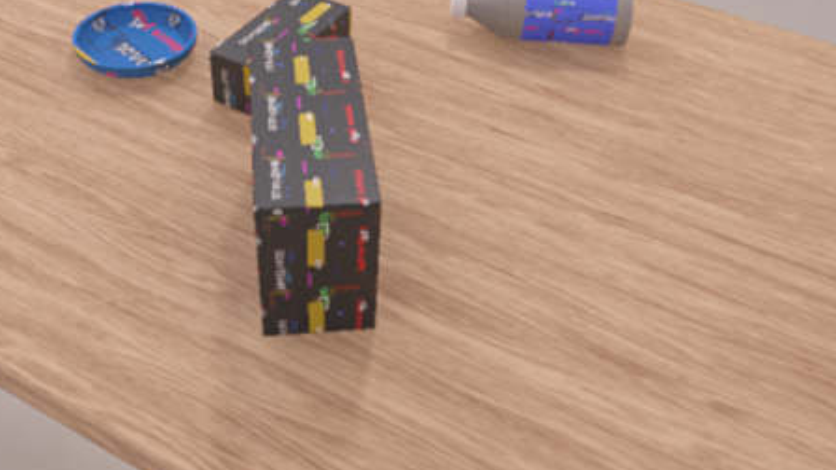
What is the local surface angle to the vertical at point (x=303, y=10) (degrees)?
90
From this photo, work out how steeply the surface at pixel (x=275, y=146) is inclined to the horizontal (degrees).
0
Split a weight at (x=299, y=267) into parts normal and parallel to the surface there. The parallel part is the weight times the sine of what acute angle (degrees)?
90
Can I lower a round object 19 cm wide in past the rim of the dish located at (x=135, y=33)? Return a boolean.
false
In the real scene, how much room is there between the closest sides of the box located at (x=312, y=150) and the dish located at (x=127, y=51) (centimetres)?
14
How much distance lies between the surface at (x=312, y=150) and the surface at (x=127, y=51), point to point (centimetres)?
34
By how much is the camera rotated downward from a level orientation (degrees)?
45
